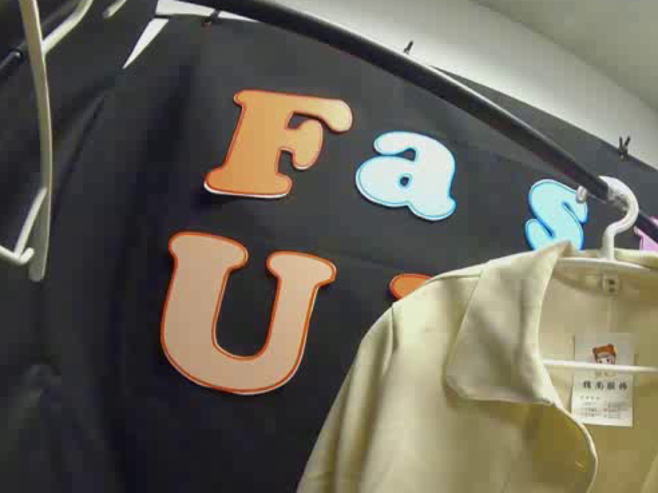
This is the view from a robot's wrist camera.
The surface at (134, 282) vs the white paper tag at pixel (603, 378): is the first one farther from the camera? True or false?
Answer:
true
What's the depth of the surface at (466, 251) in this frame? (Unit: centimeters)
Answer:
86.8 centimeters or so.
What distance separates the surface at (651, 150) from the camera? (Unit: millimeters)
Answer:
Roughly 1898 millimeters from the viewpoint.
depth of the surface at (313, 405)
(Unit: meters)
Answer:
Depth: 0.708 meters.
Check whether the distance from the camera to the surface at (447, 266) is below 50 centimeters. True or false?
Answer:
false
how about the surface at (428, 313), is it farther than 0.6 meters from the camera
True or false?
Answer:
false
